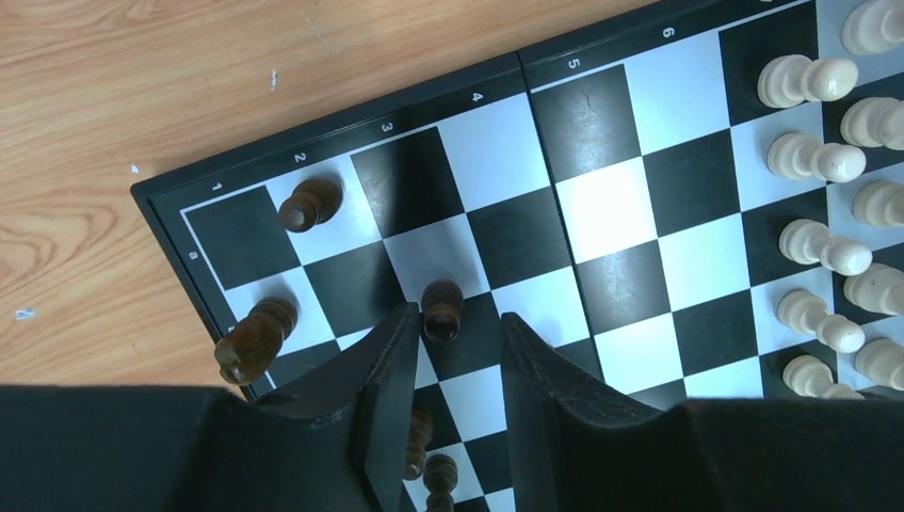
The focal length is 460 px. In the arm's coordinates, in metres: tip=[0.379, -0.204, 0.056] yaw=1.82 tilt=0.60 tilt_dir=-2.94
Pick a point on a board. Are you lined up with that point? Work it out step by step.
Board: pixel (640, 139)
Going straight down, the gripper lands at: (457, 308)
Error right in the image ≈ 0.062 m
Error up in the image ≈ 0.056 m
Image right, in the arm's axes = (cos(yaw), sin(yaw)) = (cos(1.82), sin(1.82)) = (-0.247, 0.969)
Image up, in the arm's axes = (-sin(yaw), cos(yaw)) = (-0.969, -0.247)
Move = error right × image right + error up × image up = 0.062 × (-0.247, 0.969) + 0.056 × (-0.969, -0.247) = (-0.070, 0.046) m
New position = tip + move = (0.379, -0.204) + (-0.070, 0.046) = (0.309, -0.158) m
Distance to move = √((-0.070)² + 0.046²) = 0.084 m
Lined up (within 0.02 m)? 0.084 ≥ 0.02, so no
